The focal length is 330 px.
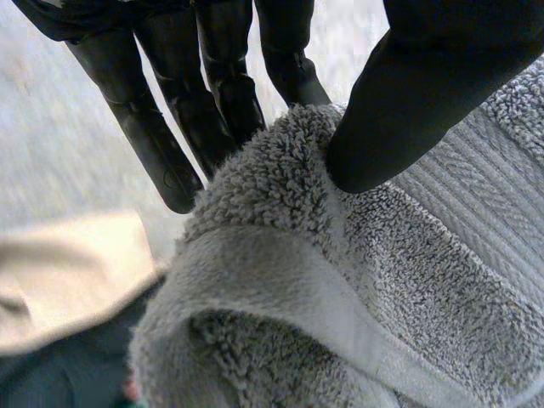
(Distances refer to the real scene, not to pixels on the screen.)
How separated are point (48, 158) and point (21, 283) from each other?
1.125 ft

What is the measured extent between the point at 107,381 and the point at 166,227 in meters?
0.402

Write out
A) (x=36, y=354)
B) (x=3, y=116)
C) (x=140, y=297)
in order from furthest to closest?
(x=3, y=116) > (x=140, y=297) > (x=36, y=354)

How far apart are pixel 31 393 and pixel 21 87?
0.482 metres

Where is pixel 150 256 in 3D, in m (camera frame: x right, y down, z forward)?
(-0.116, 0.047, 0.314)

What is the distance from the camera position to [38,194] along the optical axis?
0.545 meters

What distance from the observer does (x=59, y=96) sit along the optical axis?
21.12 inches

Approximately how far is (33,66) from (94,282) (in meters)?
0.432

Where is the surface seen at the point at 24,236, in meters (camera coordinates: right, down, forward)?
(-0.221, 0.027, 0.294)

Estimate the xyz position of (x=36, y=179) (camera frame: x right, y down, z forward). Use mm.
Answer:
(-387, -44, 540)

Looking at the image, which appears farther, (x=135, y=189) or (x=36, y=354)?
(x=135, y=189)

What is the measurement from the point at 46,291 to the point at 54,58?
43.0cm

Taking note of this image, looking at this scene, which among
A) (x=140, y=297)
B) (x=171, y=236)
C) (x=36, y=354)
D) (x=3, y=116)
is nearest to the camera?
(x=36, y=354)

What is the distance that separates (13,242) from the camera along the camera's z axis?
294 millimetres

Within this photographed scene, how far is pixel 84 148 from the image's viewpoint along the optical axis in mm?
564

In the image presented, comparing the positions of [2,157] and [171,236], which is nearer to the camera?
[2,157]

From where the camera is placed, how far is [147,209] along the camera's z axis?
0.627 metres

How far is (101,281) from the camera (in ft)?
0.915

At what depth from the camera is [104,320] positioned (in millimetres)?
277

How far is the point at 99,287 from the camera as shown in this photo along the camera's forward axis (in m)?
0.276

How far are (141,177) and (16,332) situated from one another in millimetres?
397

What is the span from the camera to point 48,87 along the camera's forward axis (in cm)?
52.8
